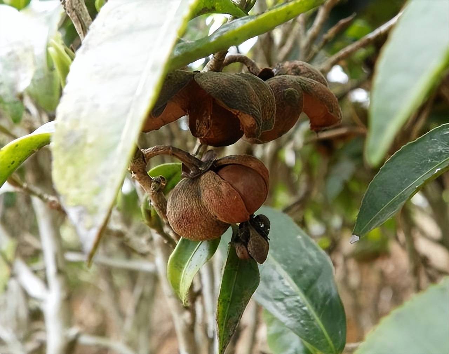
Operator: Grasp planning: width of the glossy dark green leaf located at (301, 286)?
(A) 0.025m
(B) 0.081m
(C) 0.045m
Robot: A
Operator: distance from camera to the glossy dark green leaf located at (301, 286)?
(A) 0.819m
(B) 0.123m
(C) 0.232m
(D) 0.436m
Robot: C
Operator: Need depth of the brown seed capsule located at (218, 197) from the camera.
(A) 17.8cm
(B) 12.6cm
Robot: A
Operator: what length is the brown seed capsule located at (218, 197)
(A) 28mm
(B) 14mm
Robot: A
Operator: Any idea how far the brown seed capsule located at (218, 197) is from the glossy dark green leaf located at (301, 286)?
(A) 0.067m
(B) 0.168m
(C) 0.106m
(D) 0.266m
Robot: A
